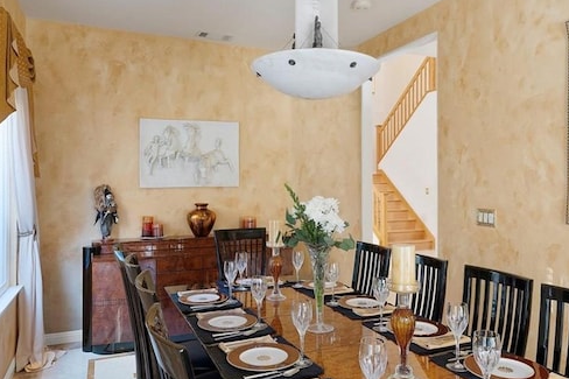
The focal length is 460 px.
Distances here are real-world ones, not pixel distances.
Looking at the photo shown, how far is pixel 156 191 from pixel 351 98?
233 cm

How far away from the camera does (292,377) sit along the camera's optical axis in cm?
155

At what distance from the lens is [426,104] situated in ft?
25.3

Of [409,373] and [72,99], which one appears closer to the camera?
[409,373]

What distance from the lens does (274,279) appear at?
268 centimetres

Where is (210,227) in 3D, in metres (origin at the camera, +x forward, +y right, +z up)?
(4.55, -0.72, -0.38)

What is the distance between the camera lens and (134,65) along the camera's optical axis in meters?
4.62

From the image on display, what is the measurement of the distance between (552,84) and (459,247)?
4.52 ft

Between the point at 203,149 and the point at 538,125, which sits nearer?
the point at 538,125

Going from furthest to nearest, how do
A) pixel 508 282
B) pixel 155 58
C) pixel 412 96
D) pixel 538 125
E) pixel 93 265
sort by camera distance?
pixel 412 96, pixel 155 58, pixel 93 265, pixel 538 125, pixel 508 282

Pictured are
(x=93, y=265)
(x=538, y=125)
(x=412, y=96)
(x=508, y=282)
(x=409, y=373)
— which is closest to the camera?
(x=409, y=373)

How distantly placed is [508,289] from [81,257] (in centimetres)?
377

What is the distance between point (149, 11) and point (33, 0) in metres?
0.88

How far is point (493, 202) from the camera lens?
3251 mm

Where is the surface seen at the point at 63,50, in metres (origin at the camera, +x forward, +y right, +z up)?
(4.39, -2.01, 1.26)

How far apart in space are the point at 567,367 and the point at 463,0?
2819 mm

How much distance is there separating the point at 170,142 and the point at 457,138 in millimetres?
2754

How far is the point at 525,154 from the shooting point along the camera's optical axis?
3.01 metres

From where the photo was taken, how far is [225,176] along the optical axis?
193 inches

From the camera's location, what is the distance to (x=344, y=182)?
17.0 ft

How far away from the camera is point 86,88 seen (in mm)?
4461

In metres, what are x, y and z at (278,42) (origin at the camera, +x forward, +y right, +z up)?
(4.87, -0.06, 1.53)

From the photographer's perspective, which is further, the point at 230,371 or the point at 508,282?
the point at 508,282
